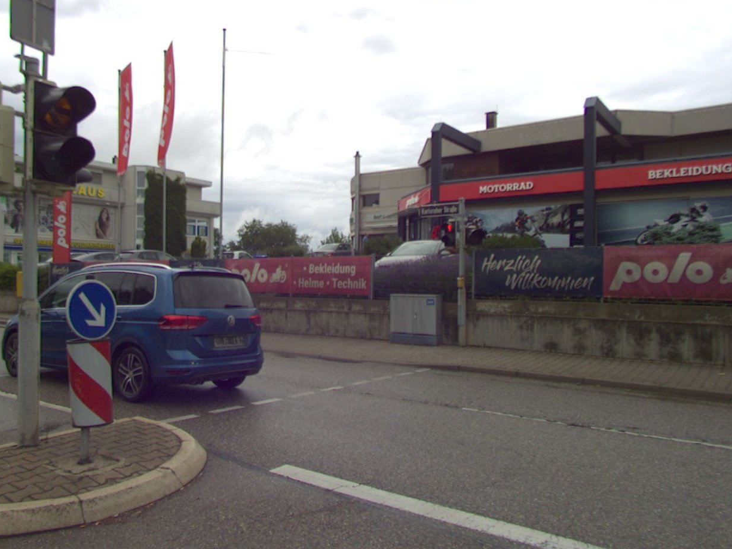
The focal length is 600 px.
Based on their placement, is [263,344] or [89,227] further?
[89,227]

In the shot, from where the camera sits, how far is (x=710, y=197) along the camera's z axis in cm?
2596

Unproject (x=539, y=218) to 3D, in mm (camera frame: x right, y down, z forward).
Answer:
(7948, -2526, 29252)

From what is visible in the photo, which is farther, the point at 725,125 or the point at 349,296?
the point at 725,125

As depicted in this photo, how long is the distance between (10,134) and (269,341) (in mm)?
3378

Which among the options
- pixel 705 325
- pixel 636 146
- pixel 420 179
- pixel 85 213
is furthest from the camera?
pixel 85 213

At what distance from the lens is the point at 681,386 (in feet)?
30.6

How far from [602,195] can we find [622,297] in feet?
56.2

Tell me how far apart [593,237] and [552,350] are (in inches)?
659

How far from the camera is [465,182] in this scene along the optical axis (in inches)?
1211

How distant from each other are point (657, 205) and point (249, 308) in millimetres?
24506

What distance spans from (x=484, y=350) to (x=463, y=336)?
24.2 inches

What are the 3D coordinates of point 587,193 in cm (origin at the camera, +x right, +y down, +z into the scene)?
(951, -344, 2774)

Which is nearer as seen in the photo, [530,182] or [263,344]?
[263,344]

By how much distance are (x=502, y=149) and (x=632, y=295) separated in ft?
82.4

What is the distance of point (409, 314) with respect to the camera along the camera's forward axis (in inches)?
530

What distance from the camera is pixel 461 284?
1299 cm

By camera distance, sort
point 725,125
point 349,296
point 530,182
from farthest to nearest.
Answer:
point 725,125
point 530,182
point 349,296

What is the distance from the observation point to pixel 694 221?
2622 centimetres

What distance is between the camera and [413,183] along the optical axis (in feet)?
134

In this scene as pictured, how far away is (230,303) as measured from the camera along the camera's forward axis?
6.25m

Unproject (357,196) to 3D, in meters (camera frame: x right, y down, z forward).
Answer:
(-0.68, -5.37, 42.72)

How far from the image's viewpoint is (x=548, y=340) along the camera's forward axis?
1229cm
